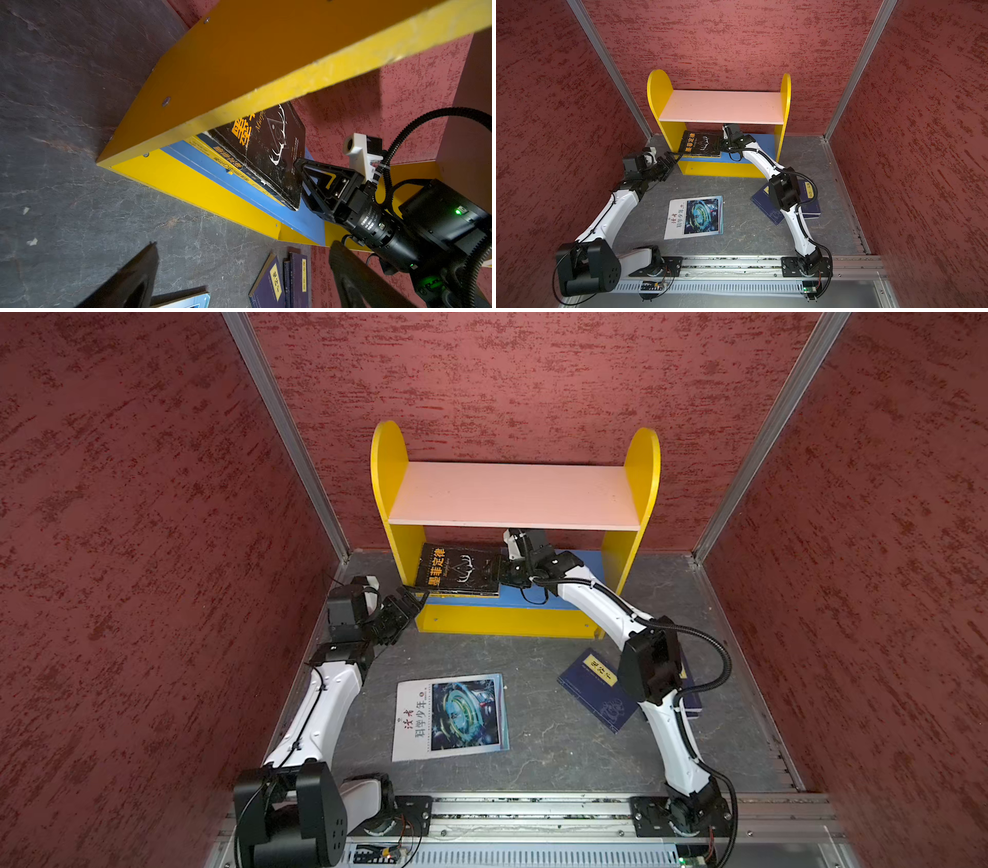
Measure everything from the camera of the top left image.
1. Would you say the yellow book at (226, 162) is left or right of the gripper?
Left
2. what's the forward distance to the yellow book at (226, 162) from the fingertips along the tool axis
9.0 cm
